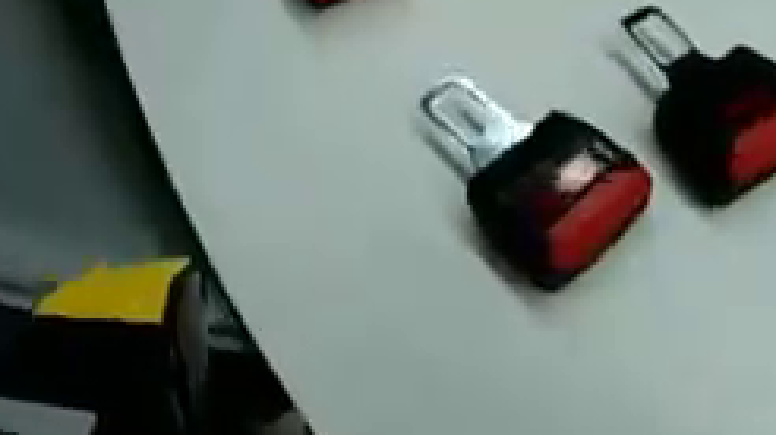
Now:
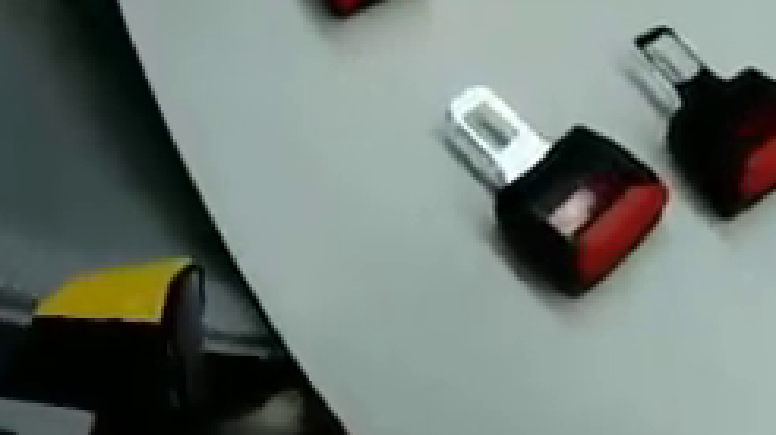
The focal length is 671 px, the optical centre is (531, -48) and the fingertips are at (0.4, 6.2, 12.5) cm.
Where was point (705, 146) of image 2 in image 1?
[692, 130]
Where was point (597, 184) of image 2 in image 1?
[574, 172]
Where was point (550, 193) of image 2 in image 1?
[523, 181]
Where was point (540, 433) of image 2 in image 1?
[515, 429]
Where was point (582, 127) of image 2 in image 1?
[557, 112]
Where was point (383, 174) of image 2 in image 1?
[359, 164]
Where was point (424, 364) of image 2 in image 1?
[395, 357]
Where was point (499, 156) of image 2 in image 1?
[474, 143]
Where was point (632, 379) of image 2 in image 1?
[613, 377]
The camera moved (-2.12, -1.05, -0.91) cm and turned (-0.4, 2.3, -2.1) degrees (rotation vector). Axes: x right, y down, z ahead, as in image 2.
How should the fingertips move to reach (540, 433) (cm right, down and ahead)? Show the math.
Match in image 1: (515, 429)
Lens distortion: too large to triangulate
Depth by eye ≈ 18.4 cm
Right of the camera ≈ 0.3 cm
Down from the camera ≈ 16.2 cm
From the fingertips = (right, down, depth) - fingertips = (0.3, 16.2, 18.4) - (0.4, 6.2, 12.5) = (-0.1, 10.0, 5.9) cm
Between the fingers? no
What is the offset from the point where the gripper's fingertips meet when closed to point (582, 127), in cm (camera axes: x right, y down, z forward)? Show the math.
Match in image 1: (557, 112)
Lens distortion: small
With the camera's turn undone = (557, 112) rotated by (0.4, -2.3, 2.1) degrees = (524, 107)
Parallax in x = 524 - 582 = -58 px
Pixels from centre = 524 - 531 = -7 px
Depth = (focal length * move right - pixels from centre * move ahead) / parallax = (671 * (-2.12) - (-7) * (-0.91)) / (-58) = (-1422.52 - 6.37) / (-58) = -1428.89 / (-58) = 24.6 cm
Right of the camera ≈ 1.9 cm
Down from the camera ≈ 6.6 cm
From the fingertips = (right, down, depth) - fingertips = (1.9, 6.6, 24.6) - (0.4, 6.2, 12.5) = (1.5, 0.4, 12.1) cm
Between the fingers? no
